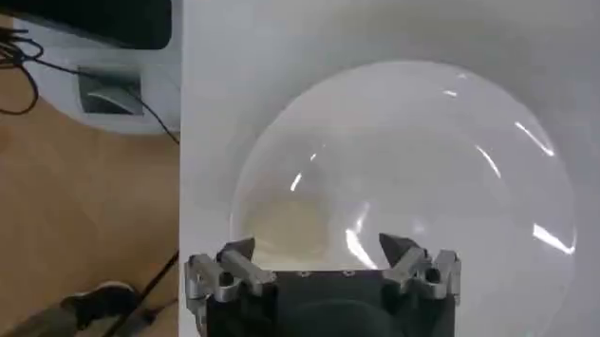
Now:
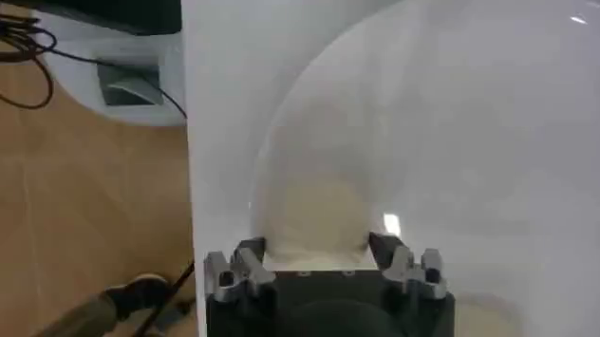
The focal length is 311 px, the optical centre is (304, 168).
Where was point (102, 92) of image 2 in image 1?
[80, 100]
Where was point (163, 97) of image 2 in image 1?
[143, 107]
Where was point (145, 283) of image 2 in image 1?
[111, 290]
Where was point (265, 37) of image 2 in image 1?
[248, 80]
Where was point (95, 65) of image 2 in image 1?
[76, 75]
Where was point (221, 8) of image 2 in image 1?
[213, 54]
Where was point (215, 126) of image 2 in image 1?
[202, 149]
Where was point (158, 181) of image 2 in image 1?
[130, 189]
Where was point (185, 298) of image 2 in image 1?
[150, 307]
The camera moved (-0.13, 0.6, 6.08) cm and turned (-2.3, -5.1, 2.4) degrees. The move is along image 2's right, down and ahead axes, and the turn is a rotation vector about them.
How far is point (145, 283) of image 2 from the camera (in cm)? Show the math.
In image 1: (111, 290)
Lens distortion: small
With the camera's turn undone = (111, 290) rotated by (2.3, 5.1, -2.4) degrees = (154, 277)
Shift in x = 154 - 145 = 9 px, too small to triangulate
Depth by eye ≈ 108.2 cm
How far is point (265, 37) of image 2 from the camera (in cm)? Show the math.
In image 1: (248, 80)
Lens distortion: small
With the camera's turn undone = (248, 80) rotated by (2.3, 5.1, -2.4) degrees = (272, 69)
Shift in y = 69 - 37 = 32 px
Pixels from centre = 69 - 168 = -99 px
Depth = (focal length × move down - pixels from centre × move ahead) / shift = (311 × 0.6 - (-99) × 6.08) / 32 = (186.6 - (-601.92)) / 32 = 788.52 / 32 = 24.6 cm
